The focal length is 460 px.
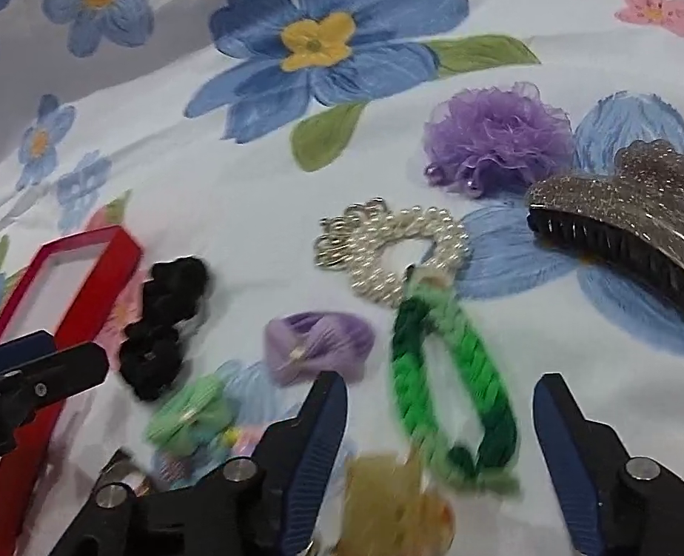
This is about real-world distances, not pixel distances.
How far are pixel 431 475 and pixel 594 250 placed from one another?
11.1 cm

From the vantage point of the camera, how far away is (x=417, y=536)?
0.13 m

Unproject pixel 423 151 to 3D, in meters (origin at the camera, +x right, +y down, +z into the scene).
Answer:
(0.047, -0.076, 0.263)

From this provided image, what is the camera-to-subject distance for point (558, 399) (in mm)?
99

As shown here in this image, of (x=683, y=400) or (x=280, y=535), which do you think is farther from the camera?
(x=683, y=400)

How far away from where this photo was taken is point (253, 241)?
0.890 ft

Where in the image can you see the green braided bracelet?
(454, 394)

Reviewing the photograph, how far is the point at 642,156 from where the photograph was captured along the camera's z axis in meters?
0.15

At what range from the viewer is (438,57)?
32.0cm

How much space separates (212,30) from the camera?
1.445 ft

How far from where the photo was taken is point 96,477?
21.8 cm

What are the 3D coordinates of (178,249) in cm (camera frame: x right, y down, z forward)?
(-11.5, -1.9, 30.4)

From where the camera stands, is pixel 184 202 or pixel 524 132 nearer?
pixel 524 132

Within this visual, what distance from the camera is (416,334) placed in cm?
17.5

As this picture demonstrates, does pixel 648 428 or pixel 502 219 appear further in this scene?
pixel 502 219

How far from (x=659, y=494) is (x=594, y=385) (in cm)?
8.5

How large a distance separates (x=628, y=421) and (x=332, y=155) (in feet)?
0.76

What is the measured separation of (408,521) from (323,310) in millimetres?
111
